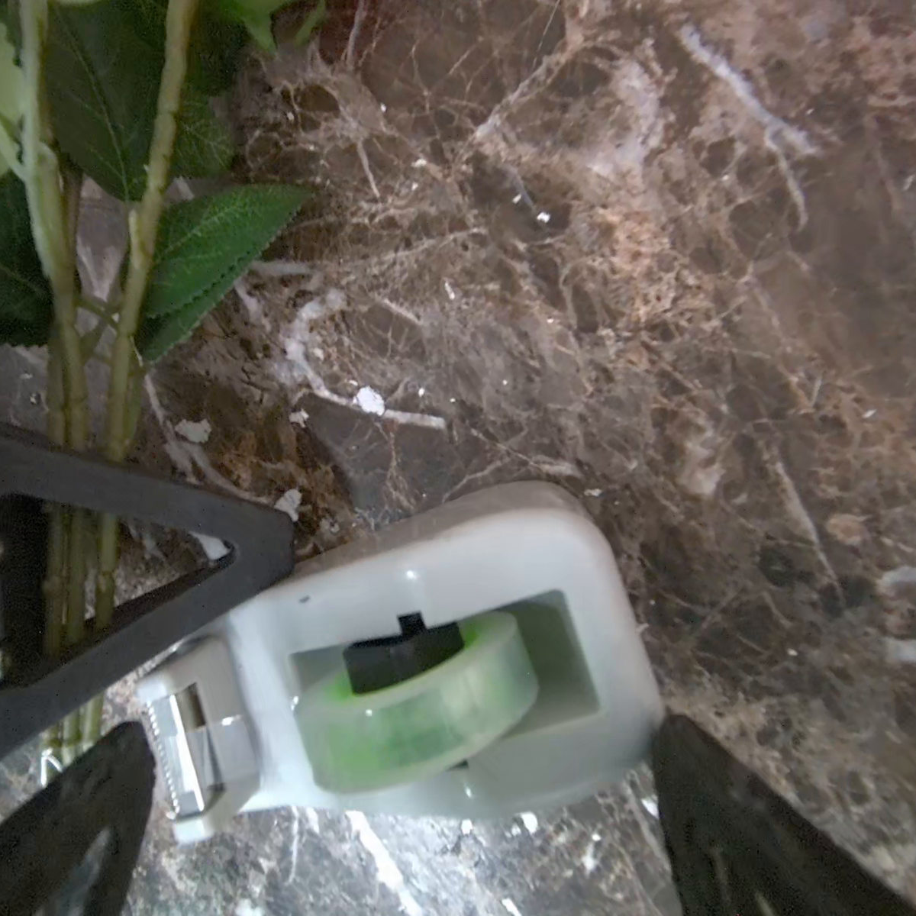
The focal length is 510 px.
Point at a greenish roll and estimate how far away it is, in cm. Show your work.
Pixel: (389, 736)
Edge pixels: (307, 755), (530, 663)
Span in the image = √((530 − 307)² + (755 − 663)²) = 241 px
Physical span ≈ 4.9 cm
Depth = focal length × physical span ÷ span in the image = 510 × 4.9 ÷ 241 = 10.4 cm
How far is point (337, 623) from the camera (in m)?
0.119
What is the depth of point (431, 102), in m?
0.154
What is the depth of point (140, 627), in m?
0.116
